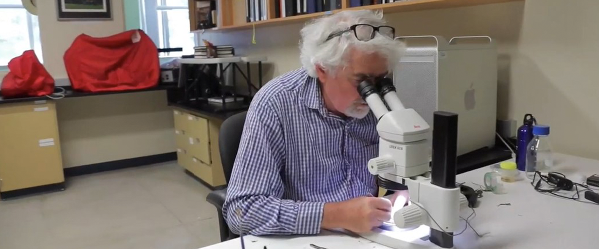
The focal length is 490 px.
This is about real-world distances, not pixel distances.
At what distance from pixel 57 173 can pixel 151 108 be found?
1.05 meters

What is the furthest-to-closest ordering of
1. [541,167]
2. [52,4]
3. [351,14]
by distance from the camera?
1. [52,4]
2. [541,167]
3. [351,14]

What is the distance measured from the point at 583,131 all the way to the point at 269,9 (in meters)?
1.90

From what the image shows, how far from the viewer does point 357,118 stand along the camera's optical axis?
1.39 metres

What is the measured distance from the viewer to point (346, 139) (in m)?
1.39

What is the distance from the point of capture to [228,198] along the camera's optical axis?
1201 millimetres

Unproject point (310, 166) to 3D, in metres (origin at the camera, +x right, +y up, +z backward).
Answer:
(0.03, -0.12, -1.33)

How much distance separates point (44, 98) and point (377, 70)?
3.13 m

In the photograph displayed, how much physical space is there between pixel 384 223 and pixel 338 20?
546 millimetres

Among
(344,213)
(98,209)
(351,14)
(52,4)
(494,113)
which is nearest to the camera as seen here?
(344,213)

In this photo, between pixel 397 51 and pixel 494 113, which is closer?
pixel 397 51

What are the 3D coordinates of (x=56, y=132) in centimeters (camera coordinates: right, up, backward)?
(-185, -6, -371)

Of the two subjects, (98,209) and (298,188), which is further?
(98,209)

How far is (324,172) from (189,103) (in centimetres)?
270

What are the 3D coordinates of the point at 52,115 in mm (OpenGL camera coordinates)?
(-1862, 67, -3670)

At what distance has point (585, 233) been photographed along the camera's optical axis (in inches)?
44.6

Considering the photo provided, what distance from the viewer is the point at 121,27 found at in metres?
4.29

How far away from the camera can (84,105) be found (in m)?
4.18

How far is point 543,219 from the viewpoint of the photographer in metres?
1.23

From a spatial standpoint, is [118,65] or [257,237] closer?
[257,237]

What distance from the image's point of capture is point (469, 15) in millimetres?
2131

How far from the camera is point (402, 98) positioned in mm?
1908

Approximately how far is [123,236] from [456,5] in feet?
7.21
